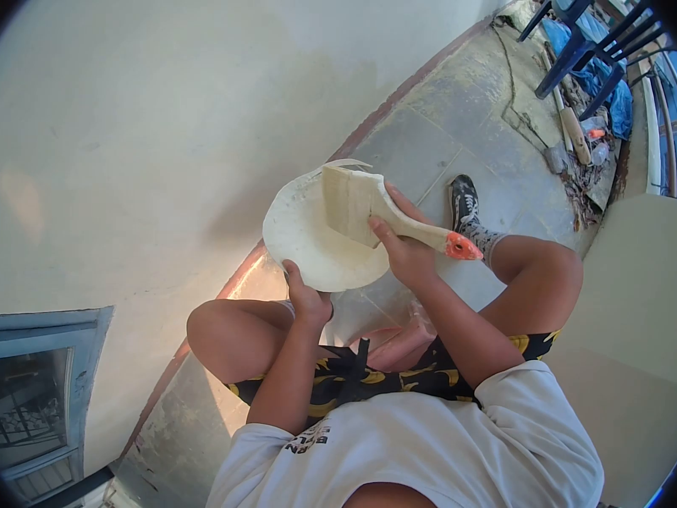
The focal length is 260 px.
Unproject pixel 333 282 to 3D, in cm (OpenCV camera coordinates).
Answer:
(-0.8, 4.6, 42.9)

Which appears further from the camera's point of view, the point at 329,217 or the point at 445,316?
the point at 329,217

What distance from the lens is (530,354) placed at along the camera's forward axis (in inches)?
12.52

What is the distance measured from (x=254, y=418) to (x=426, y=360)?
32.2 cm

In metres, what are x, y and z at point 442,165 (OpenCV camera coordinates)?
(0.342, -0.290, 0.771)

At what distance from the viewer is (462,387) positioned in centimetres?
37.2

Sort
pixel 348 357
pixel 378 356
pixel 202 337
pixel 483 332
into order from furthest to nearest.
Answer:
pixel 378 356 > pixel 348 357 > pixel 202 337 > pixel 483 332

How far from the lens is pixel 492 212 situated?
740 millimetres

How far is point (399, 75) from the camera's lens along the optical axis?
0.621 meters

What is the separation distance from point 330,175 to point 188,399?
3.582 feet

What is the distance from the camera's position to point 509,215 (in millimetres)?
730

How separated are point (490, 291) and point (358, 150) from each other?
0.616m

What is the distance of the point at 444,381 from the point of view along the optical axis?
1.287ft

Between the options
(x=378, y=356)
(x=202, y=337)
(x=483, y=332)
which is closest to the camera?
(x=483, y=332)

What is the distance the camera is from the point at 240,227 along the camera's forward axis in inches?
23.00

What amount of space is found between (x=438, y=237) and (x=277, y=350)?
1.018 ft

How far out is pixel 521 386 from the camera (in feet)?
0.721

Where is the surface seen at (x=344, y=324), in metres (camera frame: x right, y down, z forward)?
(0.019, 0.218, 0.787)

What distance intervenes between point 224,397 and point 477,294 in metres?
0.981

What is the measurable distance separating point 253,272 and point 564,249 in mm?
844

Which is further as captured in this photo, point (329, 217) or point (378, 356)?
point (378, 356)

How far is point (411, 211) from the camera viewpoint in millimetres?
293

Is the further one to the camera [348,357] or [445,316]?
[348,357]
